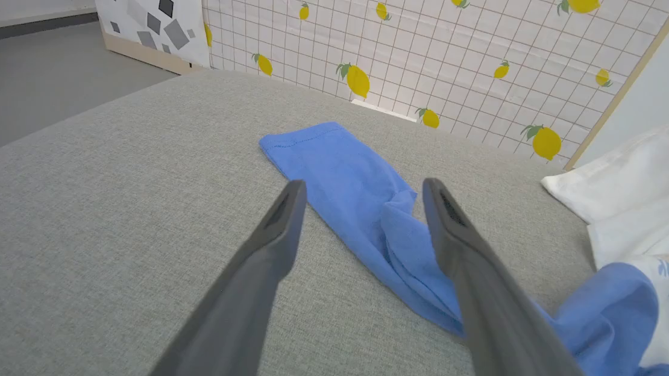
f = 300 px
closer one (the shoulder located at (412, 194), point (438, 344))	not in frame
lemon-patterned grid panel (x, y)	(449, 40)
